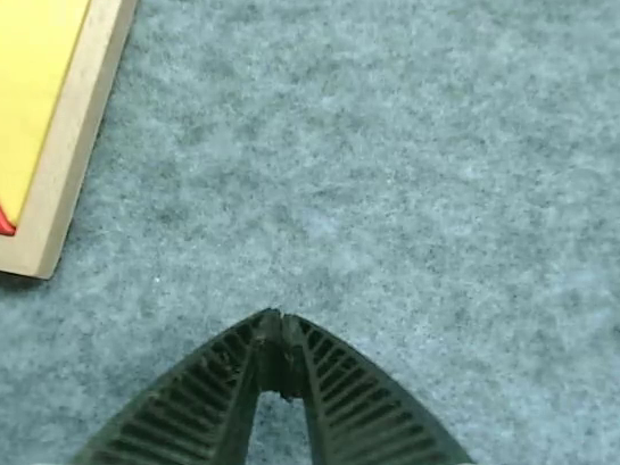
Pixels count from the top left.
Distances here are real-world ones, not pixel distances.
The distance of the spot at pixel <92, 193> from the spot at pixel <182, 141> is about 30 mm.
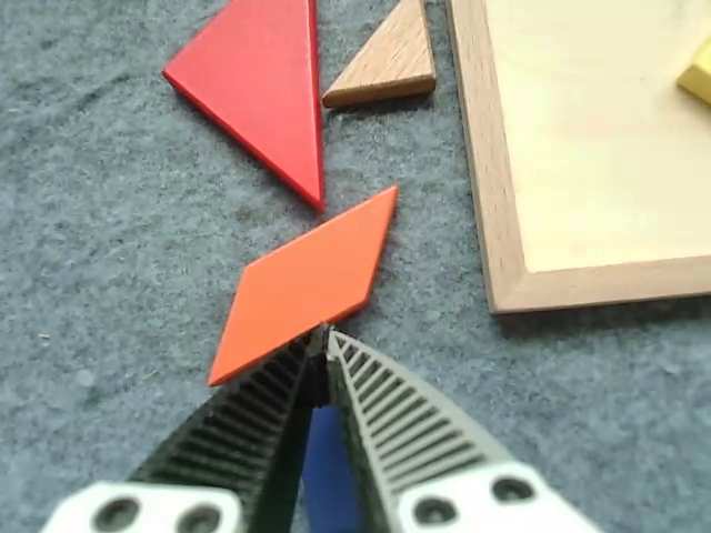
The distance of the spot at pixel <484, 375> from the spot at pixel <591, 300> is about 34 mm.
